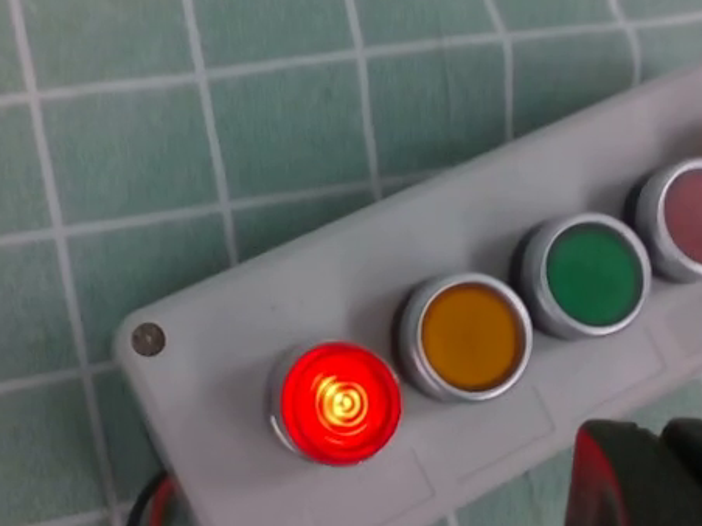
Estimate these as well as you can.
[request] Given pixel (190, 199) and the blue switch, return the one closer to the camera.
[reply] There isn't a blue switch in this view.
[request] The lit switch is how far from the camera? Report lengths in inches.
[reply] 7.2 in
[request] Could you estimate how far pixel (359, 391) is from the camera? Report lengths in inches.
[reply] 7.3 in
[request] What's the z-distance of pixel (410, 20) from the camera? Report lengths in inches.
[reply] 11.4 in
